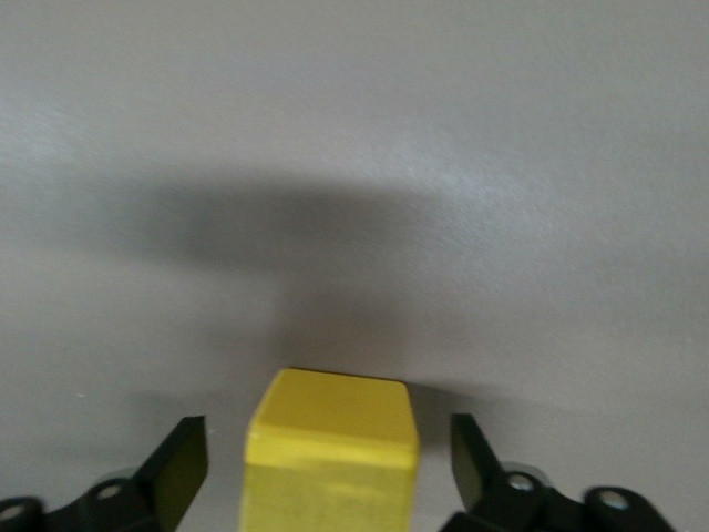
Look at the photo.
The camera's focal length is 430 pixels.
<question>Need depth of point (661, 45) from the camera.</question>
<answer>5.6 in</answer>
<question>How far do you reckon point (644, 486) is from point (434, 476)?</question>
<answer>3.2 in</answer>
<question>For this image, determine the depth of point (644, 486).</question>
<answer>6.5 in</answer>
